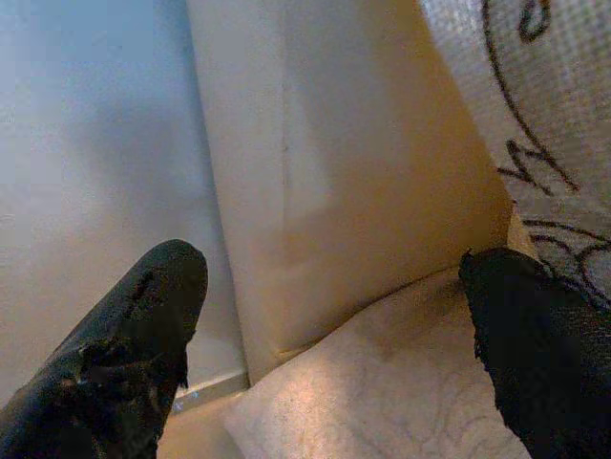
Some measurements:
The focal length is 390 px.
### I want to know how far the spot at <193, 273> is from the spot at <530, 67>.
a) 15 centimeters
b) 4 centimeters
c) 8 centimeters
c

### Camera-to-spot at <545, 36> range?
a) 4 centimeters
b) 6 centimeters
b

### Pick the nearer of the spot at <587, 371> and the spot at <193, 273>.
a) the spot at <193, 273>
b) the spot at <587, 371>
b

### Work out how far the spot at <516, 176> is from the camera's viewpoint.
a) 4 centimeters
b) 8 centimeters
c) 5 centimeters
b

### How far away does the spot at <530, 67> sit from the point where this was shot?
a) 21 centimeters
b) 12 centimeters
c) 7 centimeters
d) 36 centimeters
c

### does the spot at <553, 427> exceed 9 centimeters in distance from the camera
a) No
b) Yes
a

### Find the distance between the spot at <558, 51> and the camera.
a) 11 centimeters
b) 6 centimeters
b

### How far would I have to move to get from the spot at <558, 51> to the spot at <553, 427> in a straight line?
a) 4 centimeters
b) 6 centimeters
b

